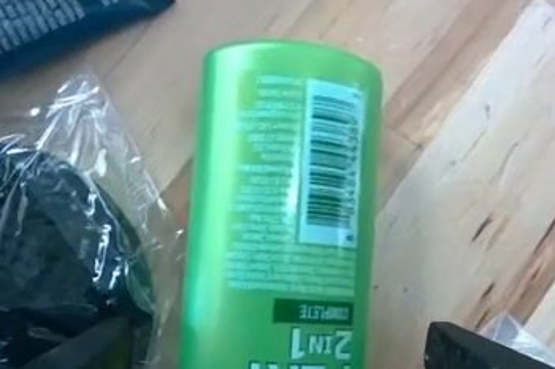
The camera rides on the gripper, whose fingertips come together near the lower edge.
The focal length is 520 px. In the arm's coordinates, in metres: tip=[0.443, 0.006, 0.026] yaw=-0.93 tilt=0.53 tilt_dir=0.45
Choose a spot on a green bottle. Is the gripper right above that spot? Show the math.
Green bottle: at (281, 235)
Where the gripper would land: (277, 352)
Offset right in the picture: about -0.003 m
Offset up in the picture: about 0.021 m
Picture right, in the arm's axes = (cos(yaw), sin(yaw)) = (cos(-0.93), sin(-0.93)) = (0.598, -0.802)
Picture up, in the arm's axes = (-sin(yaw), cos(yaw)) = (0.802, 0.598)
Move = offset right * picture right + offset up * picture up = -0.003 * (0.598, -0.802) + 0.021 * (0.802, 0.598) = (0.015, 0.015) m
Target = tip + move = (0.443, 0.006) + (0.015, 0.015) = (0.458, 0.021) m
Distance to move = sqrt(0.015^2 + 0.015^2) = 0.021 m
Lined up (within 0.02 m)? 0.021 >= 0.02, so no
